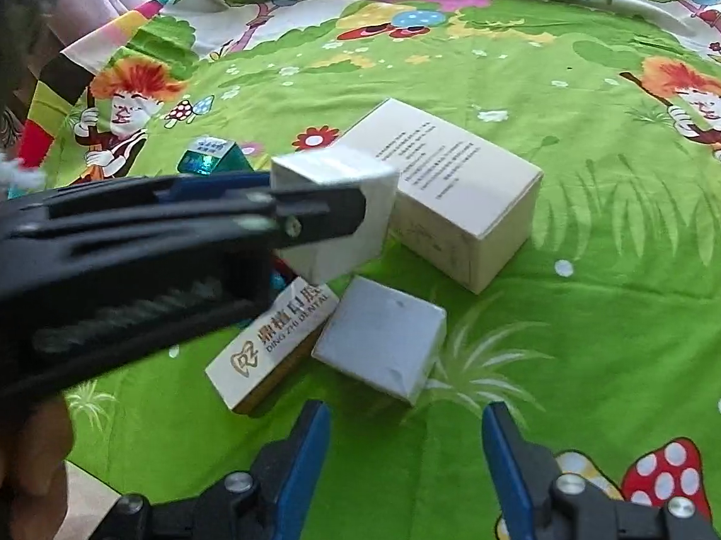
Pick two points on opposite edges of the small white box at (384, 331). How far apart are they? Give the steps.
Actual size ≈ 4.1 cm
Opposite edges: (363, 382), (401, 291)
Size in the image = √((401 - 363)² + (382 - 291)²) = 99 px
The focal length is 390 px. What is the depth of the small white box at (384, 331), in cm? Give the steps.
Distance from the camera = focal length · actual size / size in the image = 390 · 4.1 / 99 = 16.2 cm
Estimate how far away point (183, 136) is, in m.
0.297
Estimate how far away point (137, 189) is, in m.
0.110
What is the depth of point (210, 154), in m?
0.167
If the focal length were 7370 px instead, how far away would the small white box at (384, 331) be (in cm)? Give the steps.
Distance from the camera = focal length · actual size / size in the image = 7370 · 4.1 / 99 = 305.2 cm
